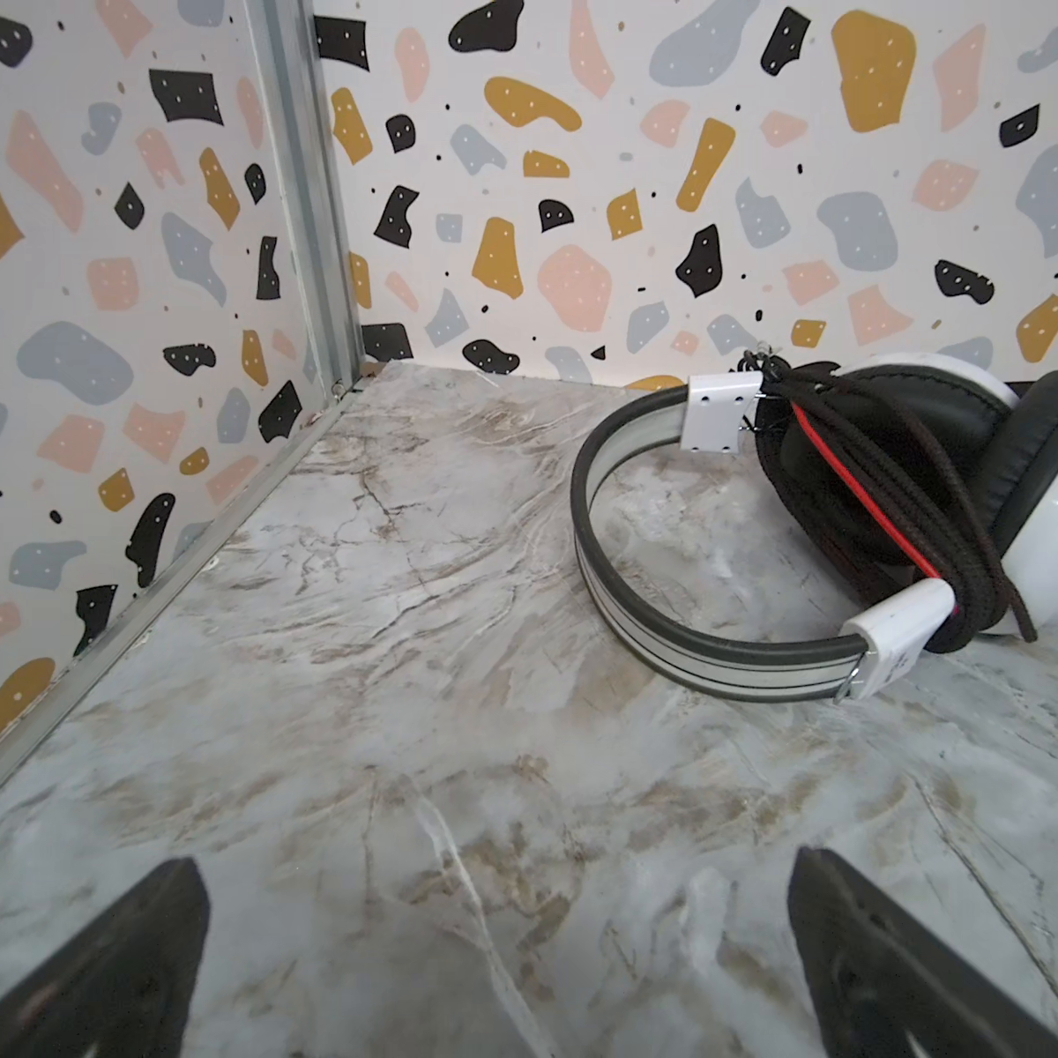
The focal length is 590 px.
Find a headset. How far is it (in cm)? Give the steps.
Pixel: (972, 494)
Edge pixels: (866, 694), (878, 357)
Apparent span = sqrt((878 - 866)^2 + (694 - 357)^2) = 337 px
Real span ≈ 13.9 cm
Distance from the camera = focal length * real span / apparent span = 590 * 13.9 / 337 = 24.3 cm
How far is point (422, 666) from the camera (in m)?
0.258
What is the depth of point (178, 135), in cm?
34.7
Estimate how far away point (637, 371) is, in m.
0.485
